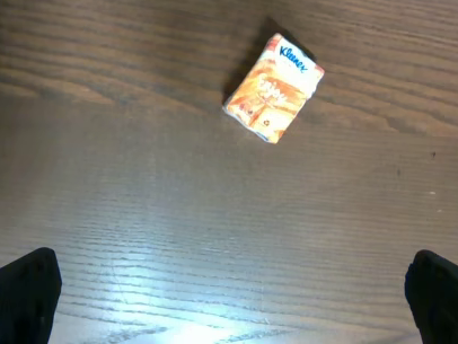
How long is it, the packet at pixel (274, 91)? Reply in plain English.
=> 2.9 in end to end.
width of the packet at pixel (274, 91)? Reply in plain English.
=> Just about 2.0 in.
